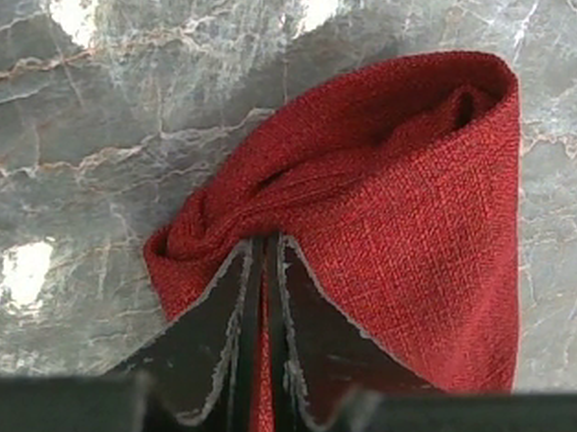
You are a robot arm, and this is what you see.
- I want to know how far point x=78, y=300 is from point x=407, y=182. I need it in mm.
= 73
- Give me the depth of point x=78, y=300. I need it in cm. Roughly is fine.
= 15
